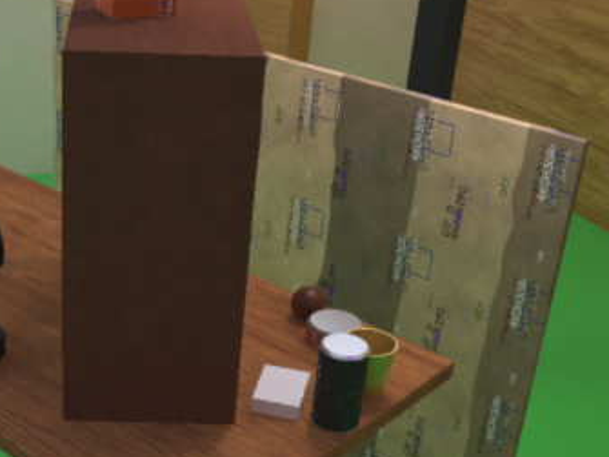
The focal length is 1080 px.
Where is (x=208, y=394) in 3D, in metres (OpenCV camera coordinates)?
(-0.127, 0.220, 1.425)

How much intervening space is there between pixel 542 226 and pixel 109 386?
817 millimetres

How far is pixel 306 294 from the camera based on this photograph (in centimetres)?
170.9

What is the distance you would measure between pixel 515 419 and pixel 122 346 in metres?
0.89

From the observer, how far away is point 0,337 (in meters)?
1.52

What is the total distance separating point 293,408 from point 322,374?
7.5 cm

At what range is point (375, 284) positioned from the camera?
6.867 feet

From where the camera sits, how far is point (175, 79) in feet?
4.07

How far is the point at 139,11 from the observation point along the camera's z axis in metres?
1.37

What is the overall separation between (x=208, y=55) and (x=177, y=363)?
41.0 centimetres

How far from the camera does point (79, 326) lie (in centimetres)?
135.6

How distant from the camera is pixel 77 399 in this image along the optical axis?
4.597ft

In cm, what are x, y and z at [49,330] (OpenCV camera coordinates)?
(-39.0, 15.6, 162.4)

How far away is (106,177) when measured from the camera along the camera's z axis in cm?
127.8
